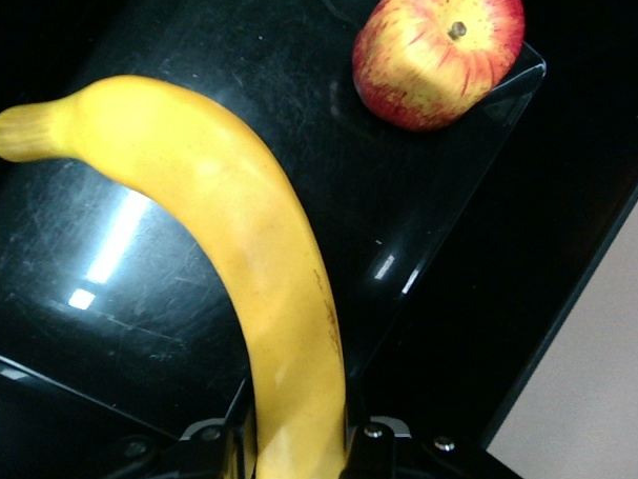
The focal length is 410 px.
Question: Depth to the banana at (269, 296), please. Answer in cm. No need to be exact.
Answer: 13 cm

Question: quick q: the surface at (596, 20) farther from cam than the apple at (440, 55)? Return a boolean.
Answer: True

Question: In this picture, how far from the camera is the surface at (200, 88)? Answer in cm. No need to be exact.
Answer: 21 cm

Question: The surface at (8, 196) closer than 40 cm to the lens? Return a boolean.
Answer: True

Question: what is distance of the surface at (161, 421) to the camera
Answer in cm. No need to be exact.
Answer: 22 cm

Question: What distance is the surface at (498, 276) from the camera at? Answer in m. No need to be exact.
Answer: 0.18 m

